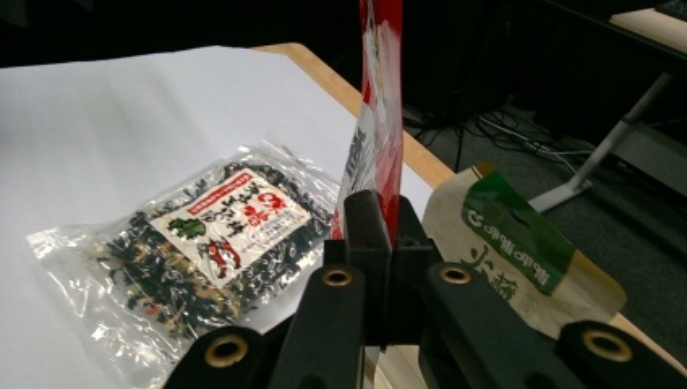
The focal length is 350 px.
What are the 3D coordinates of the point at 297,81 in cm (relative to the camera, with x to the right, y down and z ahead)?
(-7.7, -19.1, 59.6)

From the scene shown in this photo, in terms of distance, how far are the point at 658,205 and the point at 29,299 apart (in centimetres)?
219.8

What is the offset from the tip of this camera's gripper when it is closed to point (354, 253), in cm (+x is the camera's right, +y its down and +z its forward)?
(-0.6, 0.6, -3.4)

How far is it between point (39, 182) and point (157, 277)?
20.2 centimetres

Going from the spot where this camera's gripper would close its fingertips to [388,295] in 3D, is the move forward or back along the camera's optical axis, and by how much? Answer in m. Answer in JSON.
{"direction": "back", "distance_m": 0.033}

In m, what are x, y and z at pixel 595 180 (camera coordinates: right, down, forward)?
(1.224, -0.068, 1.695)

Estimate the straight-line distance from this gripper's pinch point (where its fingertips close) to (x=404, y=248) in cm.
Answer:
3.6

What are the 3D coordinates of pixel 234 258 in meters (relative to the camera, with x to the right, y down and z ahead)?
(-0.098, 0.057, 0.316)

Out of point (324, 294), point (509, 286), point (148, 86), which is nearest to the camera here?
point (324, 294)

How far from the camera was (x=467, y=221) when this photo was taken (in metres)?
0.239

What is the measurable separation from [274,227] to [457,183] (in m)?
0.187

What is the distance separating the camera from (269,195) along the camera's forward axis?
378 millimetres

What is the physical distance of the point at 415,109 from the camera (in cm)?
179.5

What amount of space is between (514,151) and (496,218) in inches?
68.83

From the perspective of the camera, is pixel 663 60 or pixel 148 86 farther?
pixel 663 60

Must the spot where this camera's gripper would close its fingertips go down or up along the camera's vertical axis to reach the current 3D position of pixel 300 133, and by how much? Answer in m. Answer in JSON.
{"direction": "up", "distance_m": 0.092}

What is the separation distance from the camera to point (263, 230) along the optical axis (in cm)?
34.3

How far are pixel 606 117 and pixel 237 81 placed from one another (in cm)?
188.1

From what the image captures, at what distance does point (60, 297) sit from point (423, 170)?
0.422 m

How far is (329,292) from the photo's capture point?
0.216 ft

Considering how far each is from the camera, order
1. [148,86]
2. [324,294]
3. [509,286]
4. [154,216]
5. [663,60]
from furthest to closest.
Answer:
[663,60], [148,86], [154,216], [509,286], [324,294]

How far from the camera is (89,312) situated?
281mm

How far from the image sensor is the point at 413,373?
0.889 ft

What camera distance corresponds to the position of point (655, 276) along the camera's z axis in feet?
4.345

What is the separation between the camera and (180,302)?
0.926ft

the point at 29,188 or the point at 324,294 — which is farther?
the point at 29,188

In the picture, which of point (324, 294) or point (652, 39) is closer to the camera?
point (324, 294)
